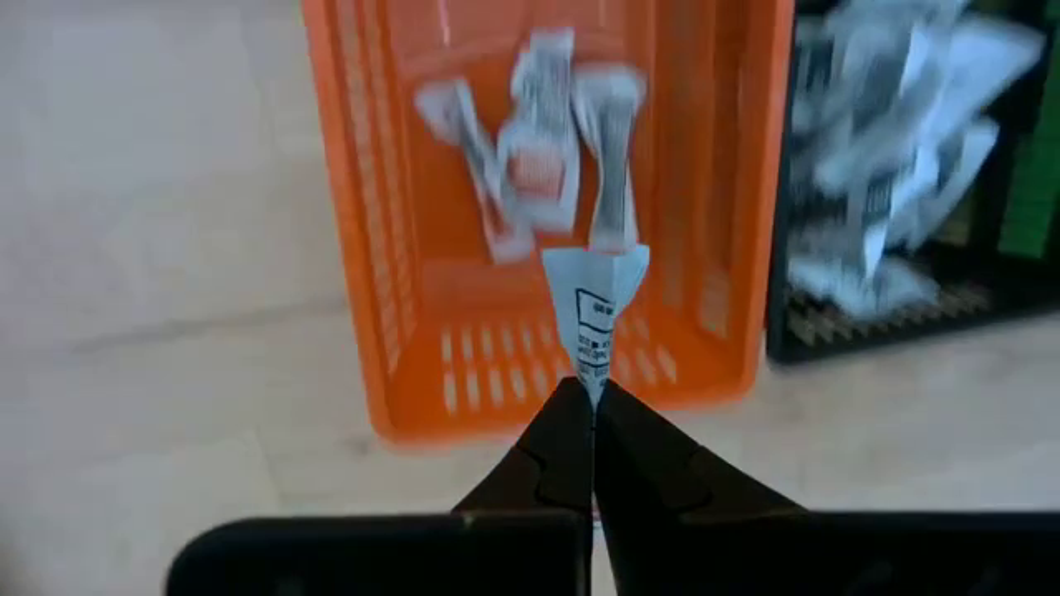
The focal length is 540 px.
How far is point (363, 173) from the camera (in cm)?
13.2
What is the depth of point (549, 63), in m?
0.169
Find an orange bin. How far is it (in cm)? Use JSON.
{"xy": [466, 363], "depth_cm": 17.5}
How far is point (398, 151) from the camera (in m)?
0.169
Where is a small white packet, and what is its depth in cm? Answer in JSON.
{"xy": [608, 83], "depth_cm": 17.3}
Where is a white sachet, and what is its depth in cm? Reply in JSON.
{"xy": [443, 98], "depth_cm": 16.9}
